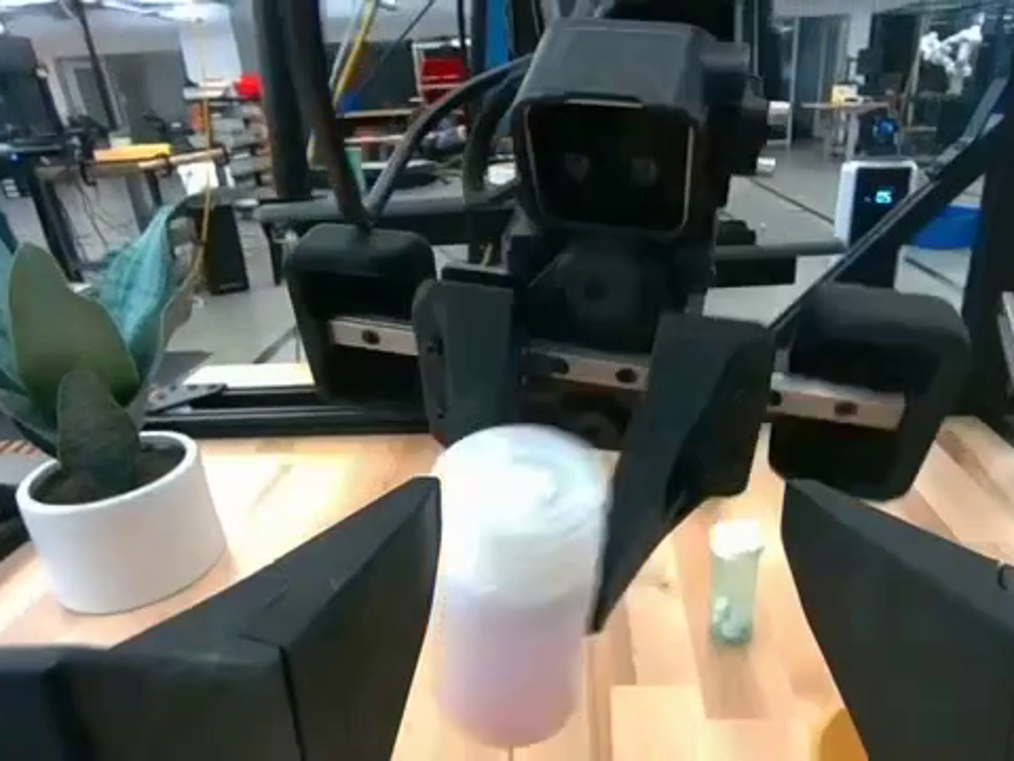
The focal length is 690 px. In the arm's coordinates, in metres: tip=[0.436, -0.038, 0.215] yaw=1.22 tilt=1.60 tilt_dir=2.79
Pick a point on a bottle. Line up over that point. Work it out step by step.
Bottle: at (514, 571)
Spot straight below the gripper: below the picture
Error right in the picture ≈ -0.017 m
Error up in the picture ≈ -0.001 m
Picture right, in the arm's axes = (cos(yaw), sin(yaw)) = (cos(1.22), sin(1.22)) = (0.344, 0.939)
Picture up, in the arm's axes = (-sin(yaw), cos(yaw)) = (-0.939, 0.344)
Move = error right × picture right + error up × picture up = -0.017 × (0.344, 0.939) + (-0.001) × (-0.939, 0.344) = (-0.005, -0.016) m
Target = tip + move = (0.436, -0.038) + (-0.005, -0.016) = (0.431, -0.054) m
Length of the move = √((-0.005)² + (-0.016)²) = 0.017 m
Lined up before the move (within 0.02 m)? 0.017 < 0.02, so yes
